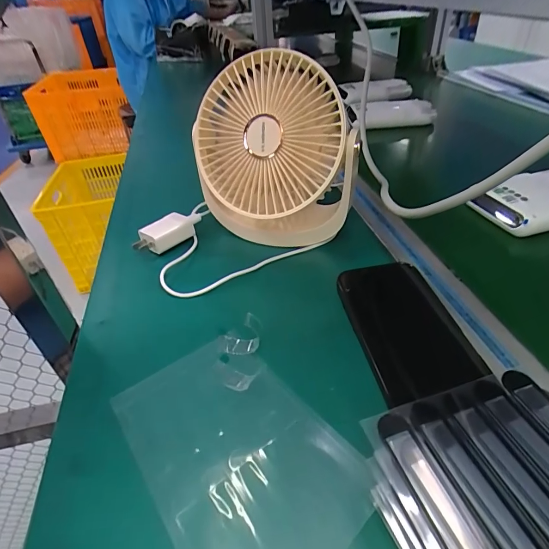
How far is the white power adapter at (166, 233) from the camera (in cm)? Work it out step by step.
Edge pixels: (136, 248), (198, 215)
True size ~ 7.8 cm
Size in the image = sqrt((198 - 136)**2 + (248 - 215)**2) = 70 px
Focal length ~ 370 px
Distance = focal length * true size / size in the image = 370 * 7.8 / 70 = 41.2 cm
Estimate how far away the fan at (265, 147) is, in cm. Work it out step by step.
Edge pixels: (275, 47), (275, 246)
True size ~ 20.5 cm
Size in the image = 246 - 47 = 199 px
Distance = focal length * true size / size in the image = 370 * 20.5 / 199 = 38.1 cm
